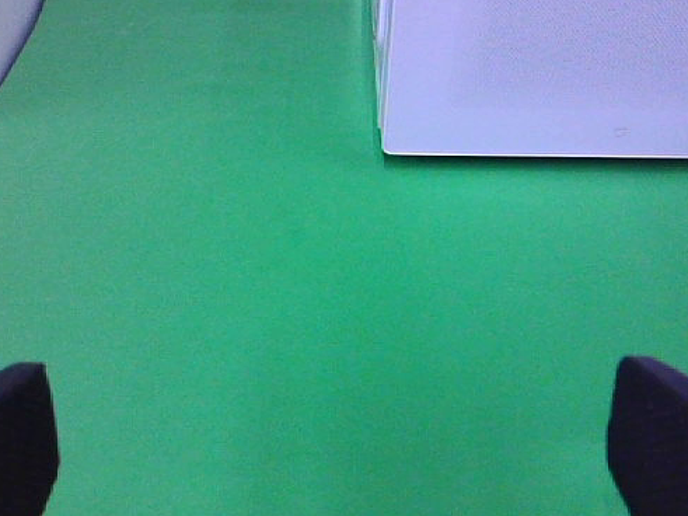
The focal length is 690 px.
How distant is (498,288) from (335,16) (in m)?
0.34

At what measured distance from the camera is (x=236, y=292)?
17.45 inches

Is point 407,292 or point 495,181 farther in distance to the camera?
point 495,181

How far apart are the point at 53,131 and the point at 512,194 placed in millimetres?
359

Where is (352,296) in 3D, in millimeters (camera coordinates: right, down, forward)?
(5, 24, 440)

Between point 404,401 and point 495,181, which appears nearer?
point 404,401

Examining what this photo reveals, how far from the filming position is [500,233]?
18.57 inches

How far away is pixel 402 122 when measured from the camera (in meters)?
0.48

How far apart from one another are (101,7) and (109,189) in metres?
0.26

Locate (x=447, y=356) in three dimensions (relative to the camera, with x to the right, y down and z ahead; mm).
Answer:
(61, 58, 412)

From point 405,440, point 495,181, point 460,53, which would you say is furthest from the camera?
point 495,181

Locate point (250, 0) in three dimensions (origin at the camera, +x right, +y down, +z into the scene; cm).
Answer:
(-9.2, -25.1, 66.6)

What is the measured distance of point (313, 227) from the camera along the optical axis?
1.567ft

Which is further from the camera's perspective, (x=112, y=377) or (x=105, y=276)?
(x=105, y=276)

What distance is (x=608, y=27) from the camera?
0.43m

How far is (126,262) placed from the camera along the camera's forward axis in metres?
0.46

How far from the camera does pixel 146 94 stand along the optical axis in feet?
1.89

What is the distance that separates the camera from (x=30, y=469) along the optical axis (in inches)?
4.39

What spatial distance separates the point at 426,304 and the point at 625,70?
0.20 m

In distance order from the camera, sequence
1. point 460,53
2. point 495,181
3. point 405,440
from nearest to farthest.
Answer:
point 405,440
point 460,53
point 495,181

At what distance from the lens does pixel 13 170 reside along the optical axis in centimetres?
51.9

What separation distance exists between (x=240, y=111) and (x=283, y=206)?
116 millimetres

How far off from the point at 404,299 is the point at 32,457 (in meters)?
0.34
